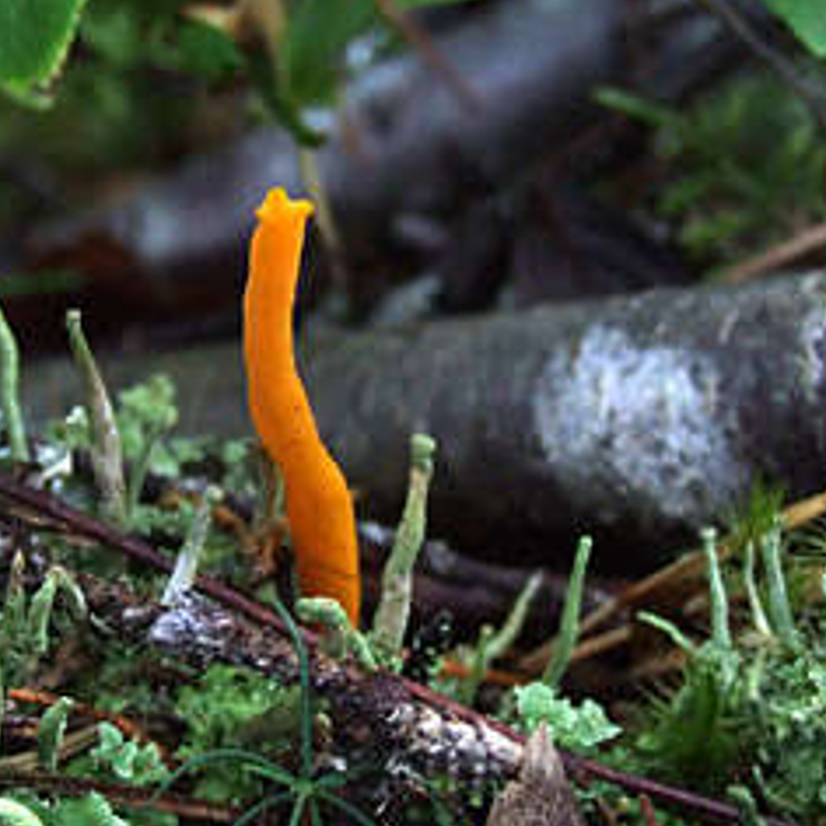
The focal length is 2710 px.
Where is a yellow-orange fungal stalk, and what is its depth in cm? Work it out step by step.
Location: (295, 411)
Edges: (264, 197), (351, 621)
Size in pixels = √((351 − 264)² + (621 − 197)²) = 433 px
True size ≈ 4.0 cm
Depth = focal length × true size ÷ size in pixels = 2710 × 4.0 ÷ 433 = 25.0 cm
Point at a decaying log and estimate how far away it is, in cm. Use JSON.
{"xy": [726, 390], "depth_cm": 29.4}
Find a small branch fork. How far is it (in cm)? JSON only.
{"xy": [271, 649], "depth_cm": 23.9}
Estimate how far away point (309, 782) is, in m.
0.239
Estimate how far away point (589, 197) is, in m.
0.379
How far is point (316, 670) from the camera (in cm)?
23.9
